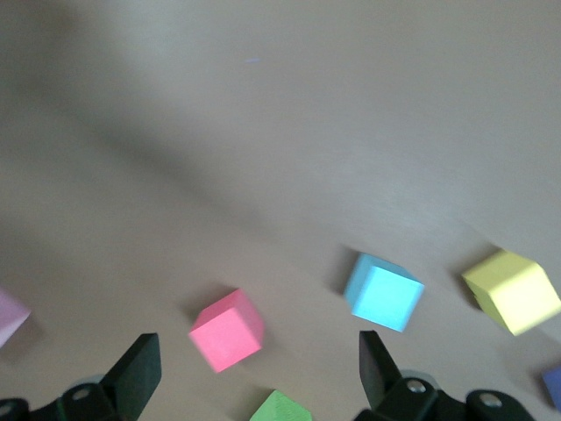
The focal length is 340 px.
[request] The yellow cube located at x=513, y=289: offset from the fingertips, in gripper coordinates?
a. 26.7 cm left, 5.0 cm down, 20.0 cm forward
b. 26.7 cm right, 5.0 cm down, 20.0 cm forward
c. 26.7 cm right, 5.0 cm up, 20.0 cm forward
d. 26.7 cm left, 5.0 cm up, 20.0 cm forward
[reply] b. 26.7 cm right, 5.0 cm down, 20.0 cm forward
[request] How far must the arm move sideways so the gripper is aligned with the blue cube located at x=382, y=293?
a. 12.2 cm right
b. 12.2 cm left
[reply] a. 12.2 cm right
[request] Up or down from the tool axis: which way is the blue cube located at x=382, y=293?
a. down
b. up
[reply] a. down
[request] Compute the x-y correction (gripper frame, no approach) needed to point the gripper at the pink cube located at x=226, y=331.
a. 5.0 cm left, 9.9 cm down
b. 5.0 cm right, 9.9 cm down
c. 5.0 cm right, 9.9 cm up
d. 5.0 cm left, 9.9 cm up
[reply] a. 5.0 cm left, 9.9 cm down
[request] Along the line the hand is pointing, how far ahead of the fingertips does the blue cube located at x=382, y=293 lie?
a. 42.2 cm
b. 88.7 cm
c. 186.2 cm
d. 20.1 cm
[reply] d. 20.1 cm
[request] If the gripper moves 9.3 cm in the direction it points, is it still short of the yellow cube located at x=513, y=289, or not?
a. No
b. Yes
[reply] b. Yes
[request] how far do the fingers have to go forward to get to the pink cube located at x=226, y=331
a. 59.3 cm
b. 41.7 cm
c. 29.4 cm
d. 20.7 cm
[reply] d. 20.7 cm
